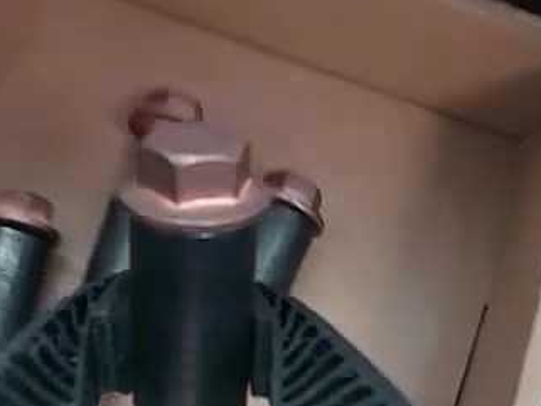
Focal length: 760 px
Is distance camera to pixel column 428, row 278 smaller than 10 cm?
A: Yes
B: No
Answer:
B
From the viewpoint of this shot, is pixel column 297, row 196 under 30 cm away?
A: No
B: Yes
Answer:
B
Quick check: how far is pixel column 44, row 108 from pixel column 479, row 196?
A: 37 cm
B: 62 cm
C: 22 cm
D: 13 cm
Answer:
D
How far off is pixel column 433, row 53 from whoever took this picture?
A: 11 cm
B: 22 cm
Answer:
B
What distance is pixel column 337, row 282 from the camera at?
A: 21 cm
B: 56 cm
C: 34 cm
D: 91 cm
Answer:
A
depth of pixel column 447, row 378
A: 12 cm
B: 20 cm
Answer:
B
